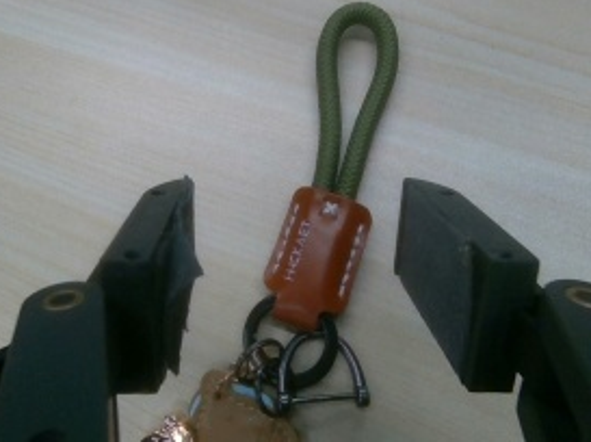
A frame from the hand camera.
<question>From end to end, how long is the orange clip? In millimetres, please. Roughly is fine.</question>
<answer>40 mm</answer>
<question>Kindly provide the distance between the keychain at (247, 397) and the orange clip at (310, 271). In millimetres, please. Roughly is fine.</question>
<answer>41 mm</answer>
<question>width of the orange clip? In millimetres, please. Roughly is fine.</question>
<answer>24 mm</answer>
